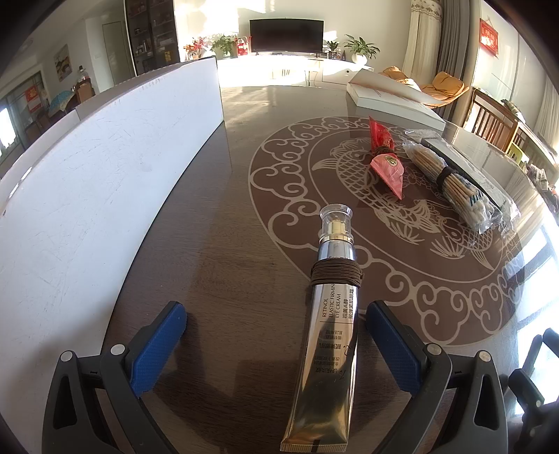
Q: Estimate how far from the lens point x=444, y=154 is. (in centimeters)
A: Close to 21.3 centimeters.
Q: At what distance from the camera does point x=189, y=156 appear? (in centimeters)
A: Maybe 20.2 centimeters.
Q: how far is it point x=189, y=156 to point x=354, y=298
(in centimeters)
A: I get 20.2 centimeters.
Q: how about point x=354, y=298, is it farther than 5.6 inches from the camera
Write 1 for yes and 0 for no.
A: 0
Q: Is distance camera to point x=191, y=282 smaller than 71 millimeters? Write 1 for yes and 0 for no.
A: 0
